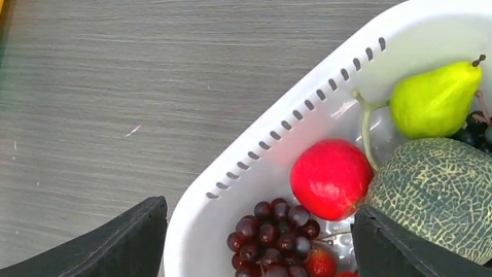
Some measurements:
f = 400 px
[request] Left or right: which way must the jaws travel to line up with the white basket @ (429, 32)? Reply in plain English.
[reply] Relative to the gripper, the white basket is on the right.
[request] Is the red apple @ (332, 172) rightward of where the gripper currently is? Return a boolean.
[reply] true
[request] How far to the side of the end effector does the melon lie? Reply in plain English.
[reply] The sideways correction needed to align the end effector with the melon is 0.132 m to the right.
